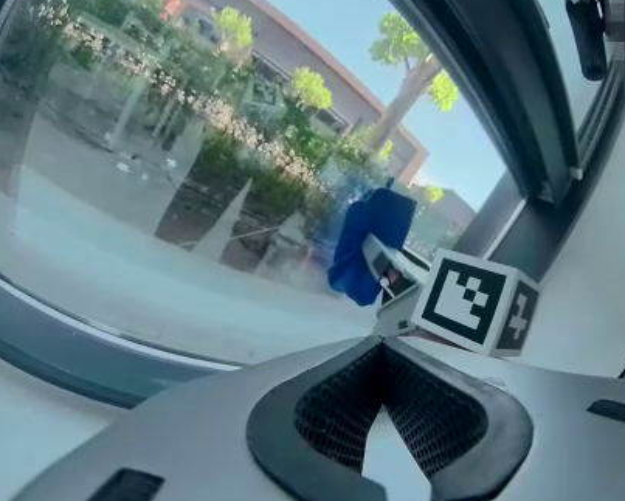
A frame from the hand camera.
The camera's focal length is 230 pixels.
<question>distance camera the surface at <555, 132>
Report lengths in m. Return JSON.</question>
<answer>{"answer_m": 0.220}</answer>
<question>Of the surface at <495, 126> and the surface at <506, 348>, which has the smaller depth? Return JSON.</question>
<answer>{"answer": "surface at <506, 348>"}</answer>
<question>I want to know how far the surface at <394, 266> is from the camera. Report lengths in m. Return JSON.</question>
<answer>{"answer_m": 0.218}</answer>
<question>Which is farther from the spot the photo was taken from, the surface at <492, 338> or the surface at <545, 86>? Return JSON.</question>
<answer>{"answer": "surface at <545, 86>"}</answer>
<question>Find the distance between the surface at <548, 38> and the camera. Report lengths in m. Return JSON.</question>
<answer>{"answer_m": 0.118}</answer>
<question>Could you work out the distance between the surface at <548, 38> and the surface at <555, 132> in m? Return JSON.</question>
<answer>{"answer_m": 0.172}</answer>
